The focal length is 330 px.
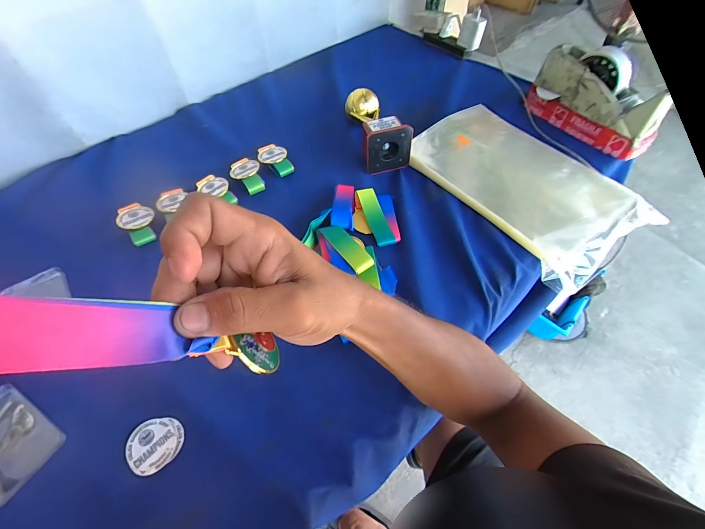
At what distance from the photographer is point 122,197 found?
0.490m

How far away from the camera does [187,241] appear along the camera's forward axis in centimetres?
15.3

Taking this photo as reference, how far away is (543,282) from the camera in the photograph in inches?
17.94

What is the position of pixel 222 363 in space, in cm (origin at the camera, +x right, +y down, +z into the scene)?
(-7.1, 5.4, 17.8)

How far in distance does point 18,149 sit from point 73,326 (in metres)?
0.606

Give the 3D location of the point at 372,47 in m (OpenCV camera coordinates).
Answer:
(0.046, -0.510, 0.768)

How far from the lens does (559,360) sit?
3.892 ft

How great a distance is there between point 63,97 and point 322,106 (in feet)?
1.354

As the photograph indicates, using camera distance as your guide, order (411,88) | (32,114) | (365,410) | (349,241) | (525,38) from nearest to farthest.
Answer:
1. (365,410)
2. (349,241)
3. (32,114)
4. (411,88)
5. (525,38)

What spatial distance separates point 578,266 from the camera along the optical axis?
1.400 feet

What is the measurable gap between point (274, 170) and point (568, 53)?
1.681ft

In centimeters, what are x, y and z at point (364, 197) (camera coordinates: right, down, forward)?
(1.8, -9.8, 47.8)

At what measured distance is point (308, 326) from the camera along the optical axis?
0.179 metres

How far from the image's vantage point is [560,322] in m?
1.244

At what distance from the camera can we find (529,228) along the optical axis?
434 millimetres

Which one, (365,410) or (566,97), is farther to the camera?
(566,97)

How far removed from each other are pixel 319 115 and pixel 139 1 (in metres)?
0.325

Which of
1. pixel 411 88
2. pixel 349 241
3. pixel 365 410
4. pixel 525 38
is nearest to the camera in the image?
pixel 365 410

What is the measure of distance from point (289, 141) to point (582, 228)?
1.537 feet

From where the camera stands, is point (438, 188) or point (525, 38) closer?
point (438, 188)

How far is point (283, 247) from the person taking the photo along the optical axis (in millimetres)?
180

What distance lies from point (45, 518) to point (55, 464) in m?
0.044

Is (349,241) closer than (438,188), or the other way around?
(349,241)
